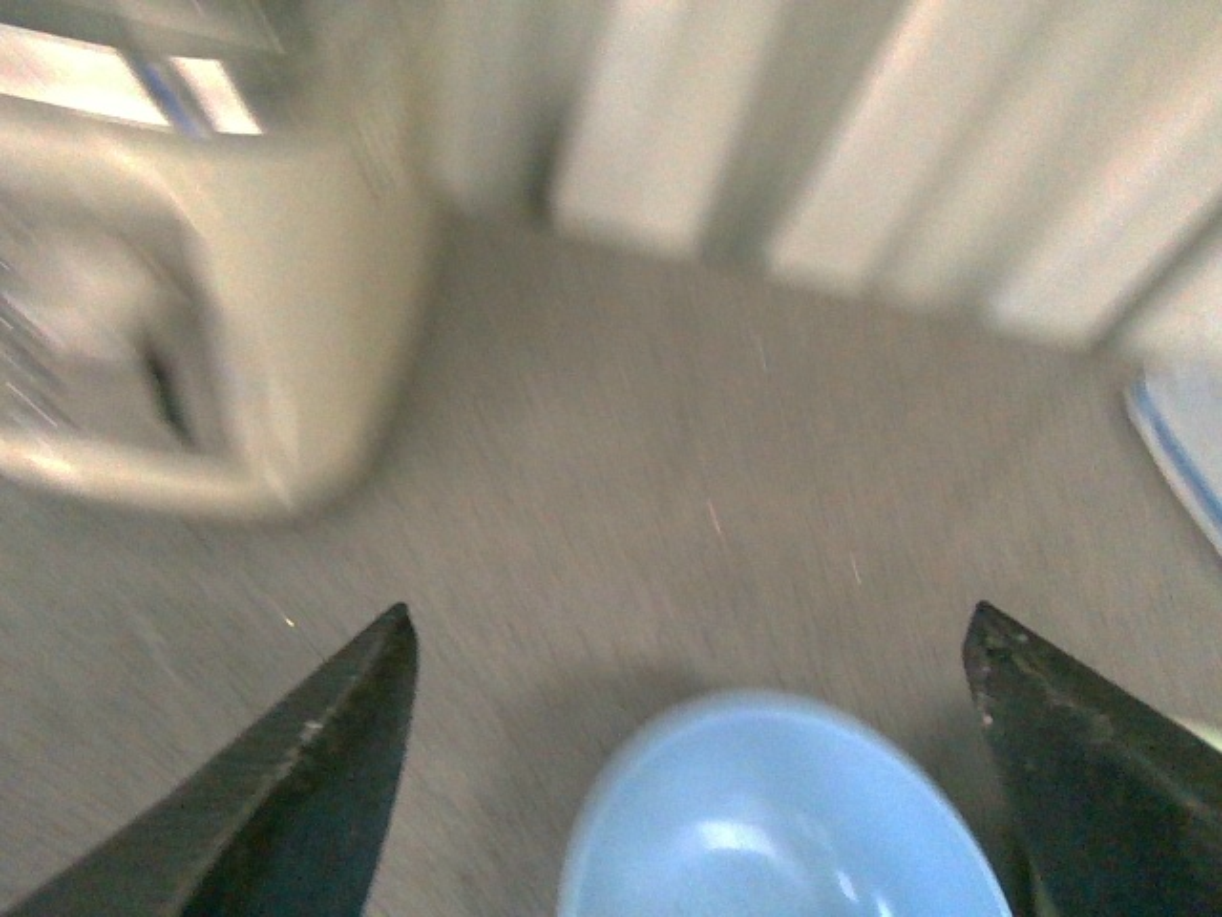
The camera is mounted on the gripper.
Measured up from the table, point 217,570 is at 0.0 in.
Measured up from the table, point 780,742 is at 1.3 in.
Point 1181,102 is 5.7 in above the table.
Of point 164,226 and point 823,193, point 164,226 is higher.
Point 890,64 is 4.5 in above the table.
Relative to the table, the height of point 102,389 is 2.1 in.
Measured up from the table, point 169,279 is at 4.2 in.
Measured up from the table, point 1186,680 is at 0.0 in.
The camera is 10.3 in above the table.
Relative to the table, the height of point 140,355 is 2.9 in.
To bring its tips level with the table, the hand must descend 6.8 in.
